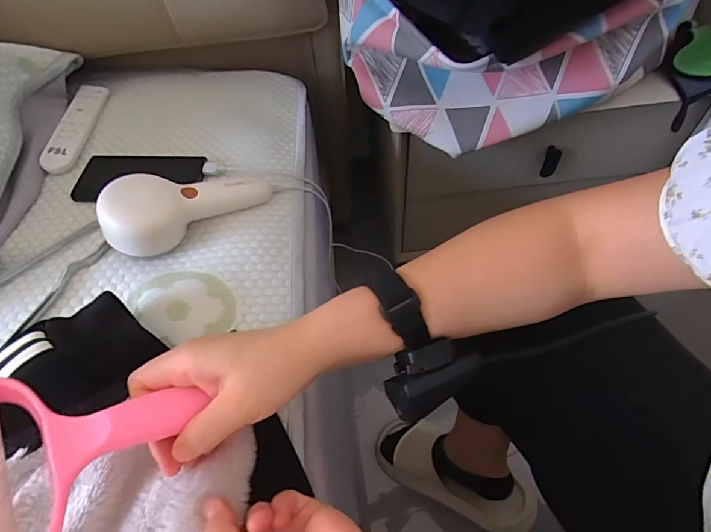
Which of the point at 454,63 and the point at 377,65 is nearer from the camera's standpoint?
the point at 454,63

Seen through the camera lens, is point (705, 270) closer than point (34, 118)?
Yes

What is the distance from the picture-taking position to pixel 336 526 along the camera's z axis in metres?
0.25

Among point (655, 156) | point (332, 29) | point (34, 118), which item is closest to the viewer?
point (34, 118)

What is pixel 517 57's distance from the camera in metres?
0.47

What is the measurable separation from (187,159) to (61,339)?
0.25 m

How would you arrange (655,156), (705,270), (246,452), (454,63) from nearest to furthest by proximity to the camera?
(705,270)
(246,452)
(454,63)
(655,156)

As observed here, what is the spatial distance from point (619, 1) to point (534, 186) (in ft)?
1.10

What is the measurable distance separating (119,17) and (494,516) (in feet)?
2.90

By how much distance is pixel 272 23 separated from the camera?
60.2 centimetres

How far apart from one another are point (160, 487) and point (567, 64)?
598 mm

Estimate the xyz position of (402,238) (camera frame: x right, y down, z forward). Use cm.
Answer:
(8.9, -5.2, 84.2)

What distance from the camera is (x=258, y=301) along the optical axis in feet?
1.41

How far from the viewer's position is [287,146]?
0.56m

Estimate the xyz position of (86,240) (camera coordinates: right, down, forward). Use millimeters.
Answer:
(-289, -28, 479)

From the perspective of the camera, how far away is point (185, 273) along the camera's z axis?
1.448 feet

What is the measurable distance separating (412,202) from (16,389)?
602 millimetres

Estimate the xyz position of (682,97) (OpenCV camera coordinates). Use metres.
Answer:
(0.431, -0.223, 0.587)

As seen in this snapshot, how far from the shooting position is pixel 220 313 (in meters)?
0.42

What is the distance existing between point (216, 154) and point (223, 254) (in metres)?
0.16

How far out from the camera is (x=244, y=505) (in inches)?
11.74

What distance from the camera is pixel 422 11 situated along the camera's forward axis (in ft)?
1.56
